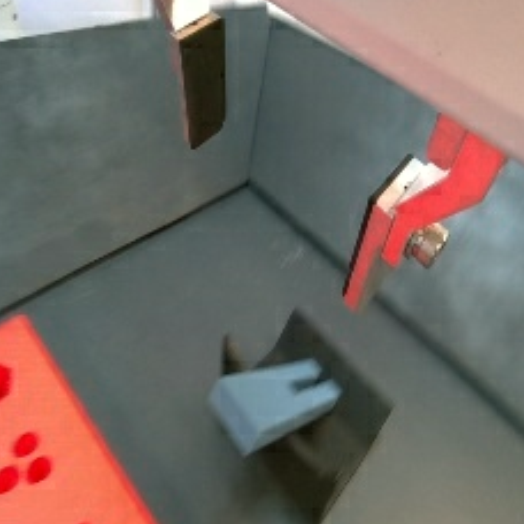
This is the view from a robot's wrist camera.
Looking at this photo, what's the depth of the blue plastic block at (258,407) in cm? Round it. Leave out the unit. 24
